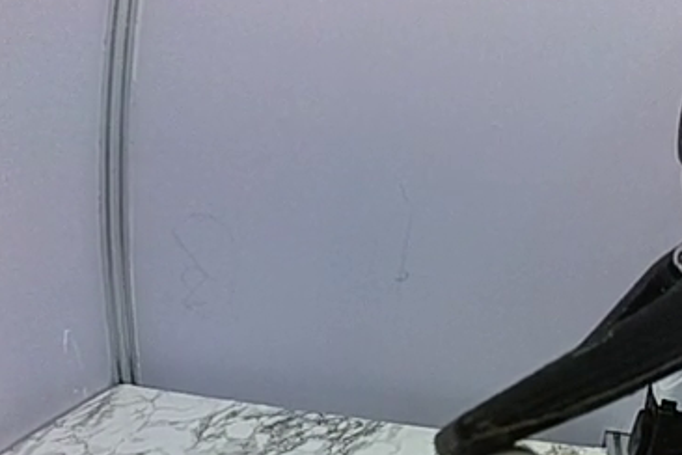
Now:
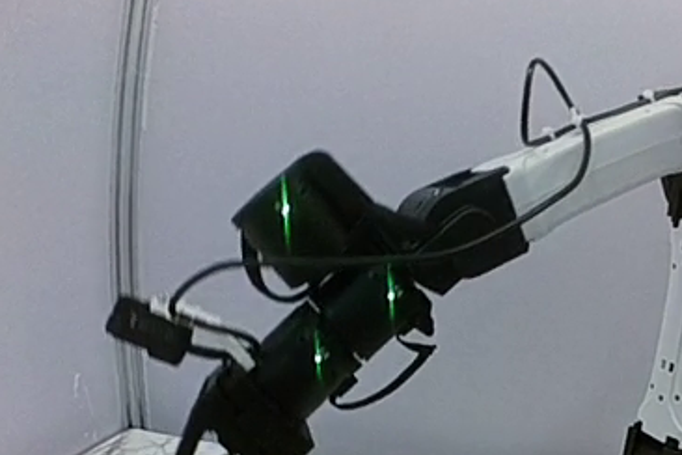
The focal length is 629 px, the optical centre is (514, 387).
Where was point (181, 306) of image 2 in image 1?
moved
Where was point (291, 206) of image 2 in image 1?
moved
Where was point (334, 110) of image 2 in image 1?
[327, 60]
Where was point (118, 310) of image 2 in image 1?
moved
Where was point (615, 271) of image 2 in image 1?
[612, 223]
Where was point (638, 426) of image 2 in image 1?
moved
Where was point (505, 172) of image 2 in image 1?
moved
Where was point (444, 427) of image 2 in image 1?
[436, 380]
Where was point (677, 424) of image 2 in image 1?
moved
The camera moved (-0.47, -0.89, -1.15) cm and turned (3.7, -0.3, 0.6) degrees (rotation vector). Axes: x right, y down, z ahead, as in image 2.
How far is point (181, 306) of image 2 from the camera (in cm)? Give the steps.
In image 1: it moved, so can't triangulate
Depth by eye ~ 34.6 cm
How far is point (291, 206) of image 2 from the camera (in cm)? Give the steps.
In image 1: it moved, so can't triangulate
Depth by eye ~ 33.1 cm
